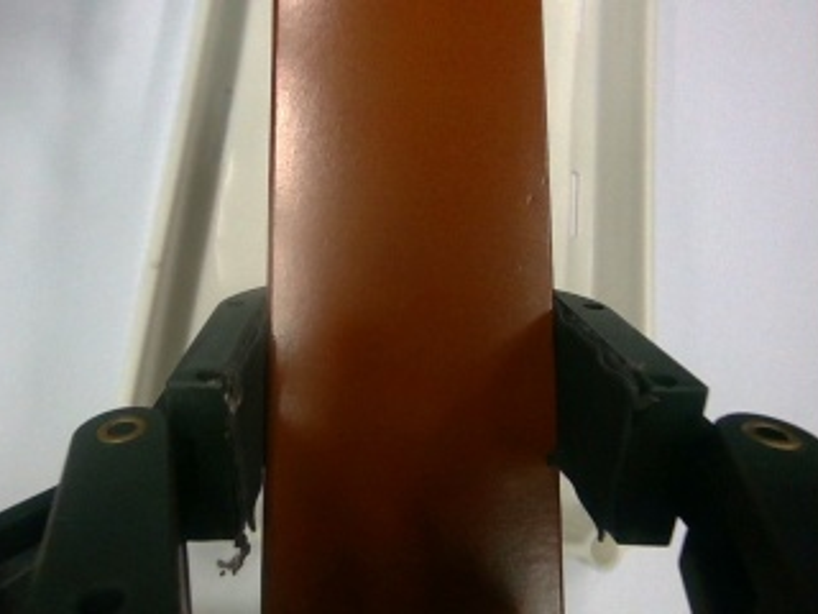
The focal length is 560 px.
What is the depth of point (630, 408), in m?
0.067
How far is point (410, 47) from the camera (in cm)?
8.7
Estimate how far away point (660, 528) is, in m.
0.073
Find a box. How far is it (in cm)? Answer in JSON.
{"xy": [412, 318], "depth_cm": 8.2}
